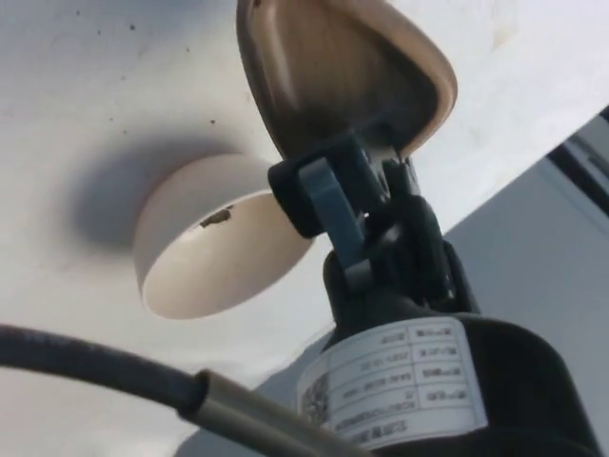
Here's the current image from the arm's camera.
distance the bowl near (x=214, y=242) to the surface at (x=140, y=214):
5.6 cm.
farther one between the surface at (x=578, y=354) and the surface at (x=140, y=214):
The surface at (x=578, y=354).
more distant: the bowl near (x=214, y=242) or the surface at (x=531, y=63):
The surface at (x=531, y=63).
the surface at (x=487, y=168) camera distance:
60.1 cm.
